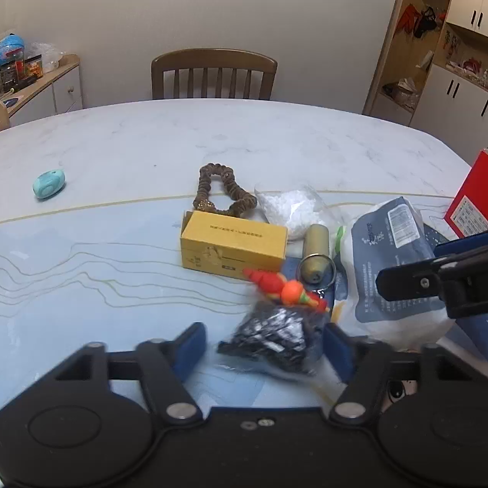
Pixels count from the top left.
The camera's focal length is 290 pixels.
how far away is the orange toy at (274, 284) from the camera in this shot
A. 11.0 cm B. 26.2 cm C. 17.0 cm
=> C
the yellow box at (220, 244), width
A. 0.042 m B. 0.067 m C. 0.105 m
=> A
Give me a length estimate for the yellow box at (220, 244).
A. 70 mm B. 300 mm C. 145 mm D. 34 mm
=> A
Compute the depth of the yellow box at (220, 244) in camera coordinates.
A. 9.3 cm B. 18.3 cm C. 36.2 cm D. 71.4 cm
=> B
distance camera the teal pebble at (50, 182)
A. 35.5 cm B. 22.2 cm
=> B
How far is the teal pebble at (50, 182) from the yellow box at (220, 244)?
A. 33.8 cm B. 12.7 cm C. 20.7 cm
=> C
